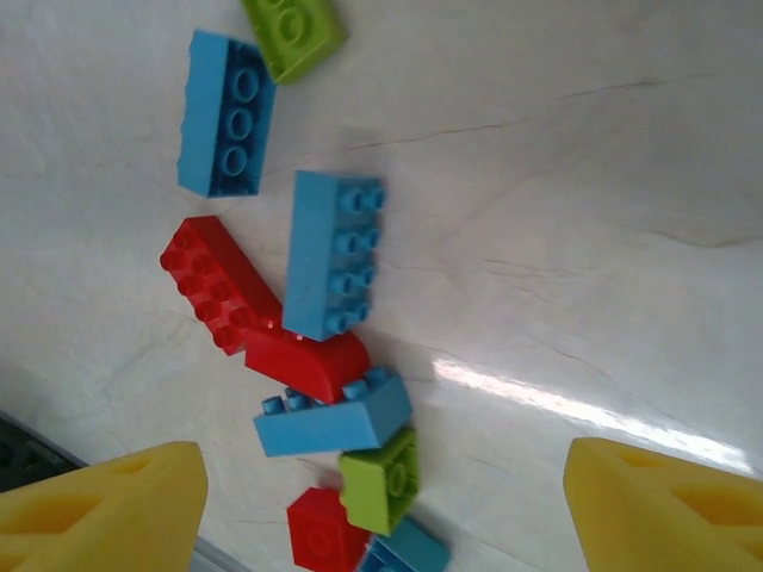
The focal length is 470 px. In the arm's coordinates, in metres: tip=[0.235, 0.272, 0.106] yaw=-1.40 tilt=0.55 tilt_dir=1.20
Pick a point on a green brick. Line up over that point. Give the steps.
Green brick: at (379, 477)
Going straight down, the gripper lands at: (503, 335)
Gap right in the image ≈ -0.039 m
Gap up in the image ≈ -0.055 m
Image right, in the arm's axes = (cos(yaw), sin(yaw)) = (cos(-1.40), sin(-1.40)) = (0.170, -0.985)
Image up, in the arm's axes = (-sin(yaw), cos(yaw)) = (0.985, 0.170)
Move = gap right × image right + gap up × image up = -0.039 × (0.170, -0.985) + (-0.055) × (0.985, 0.170) = (-0.061, 0.029) m
New position = tip + move = (0.235, 0.272) + (-0.061, 0.029) = (0.174, 0.301) m
Distance to move = √((-0.061)² + 0.029²) = 0.068 m
Lined up to begin with (within 0.02 m)? 0.068 ≥ 0.02, so no
